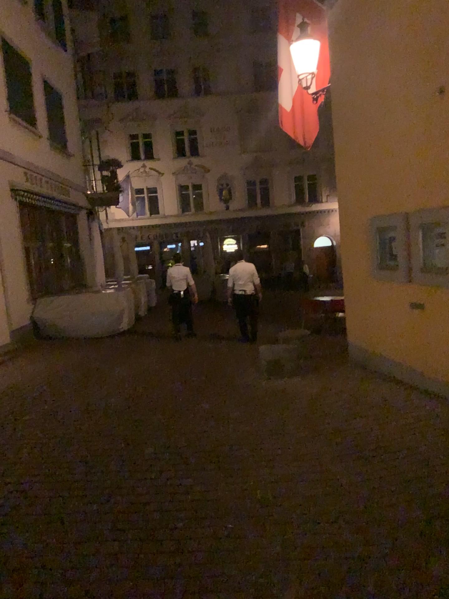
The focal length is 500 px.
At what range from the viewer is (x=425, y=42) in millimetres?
4363

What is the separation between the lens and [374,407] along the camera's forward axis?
451 cm

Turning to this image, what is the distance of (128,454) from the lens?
3.81 meters

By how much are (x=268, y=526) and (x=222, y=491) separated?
0.51 meters

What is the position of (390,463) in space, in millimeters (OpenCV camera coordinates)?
(1136, 1158, 3385)

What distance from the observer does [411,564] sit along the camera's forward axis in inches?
91.3

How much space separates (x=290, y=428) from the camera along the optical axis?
4.22 metres

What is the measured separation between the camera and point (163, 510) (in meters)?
2.94

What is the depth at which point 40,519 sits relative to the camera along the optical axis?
291 cm

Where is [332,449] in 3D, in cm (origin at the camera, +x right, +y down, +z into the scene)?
(81, 116, 369)

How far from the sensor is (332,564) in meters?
2.37

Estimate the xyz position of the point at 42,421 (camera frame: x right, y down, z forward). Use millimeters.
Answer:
(-1691, 1195, 4641)

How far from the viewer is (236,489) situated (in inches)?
125

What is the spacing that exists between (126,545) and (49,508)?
27.5 inches
